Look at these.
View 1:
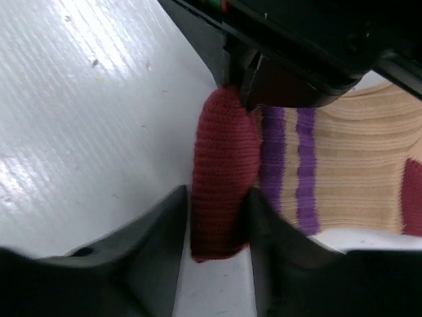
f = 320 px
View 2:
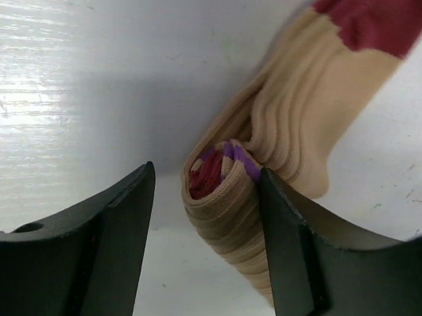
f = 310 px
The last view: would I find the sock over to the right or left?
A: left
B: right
B
